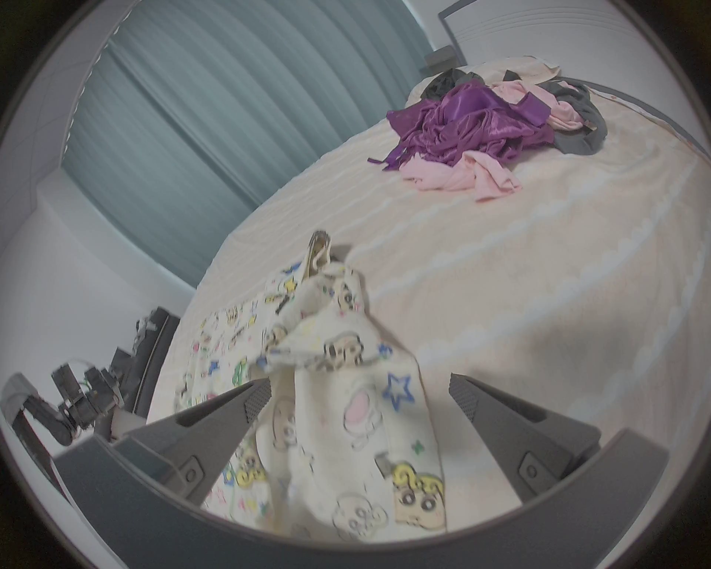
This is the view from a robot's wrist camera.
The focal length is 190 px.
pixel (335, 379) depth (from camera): 15.6 cm
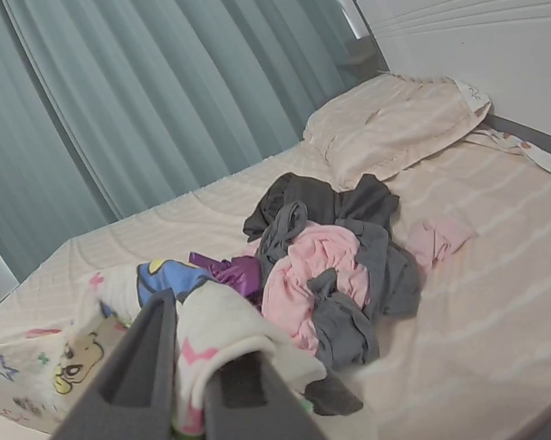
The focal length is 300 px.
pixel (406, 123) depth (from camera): 71.5 cm
